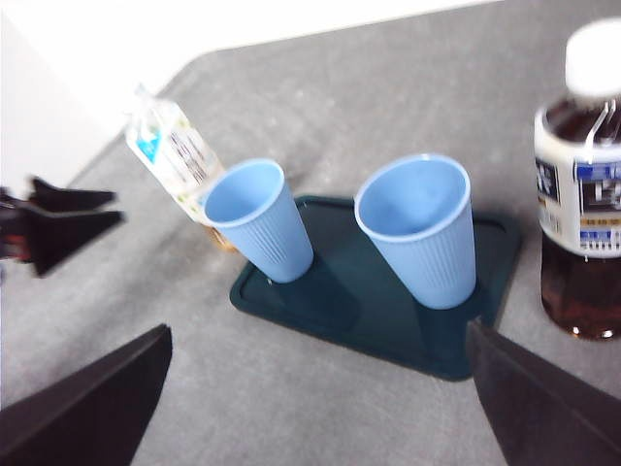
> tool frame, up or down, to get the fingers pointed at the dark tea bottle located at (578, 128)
Go up.
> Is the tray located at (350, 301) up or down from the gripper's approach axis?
Go down.
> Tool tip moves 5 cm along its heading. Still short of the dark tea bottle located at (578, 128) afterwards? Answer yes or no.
yes
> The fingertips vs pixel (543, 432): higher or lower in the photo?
The fingertips are higher in the photo.
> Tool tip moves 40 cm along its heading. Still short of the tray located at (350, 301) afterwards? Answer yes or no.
no
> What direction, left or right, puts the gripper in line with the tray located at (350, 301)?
That's right.
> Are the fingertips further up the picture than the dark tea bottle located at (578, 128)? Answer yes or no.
No.
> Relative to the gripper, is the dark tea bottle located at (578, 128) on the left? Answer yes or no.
no
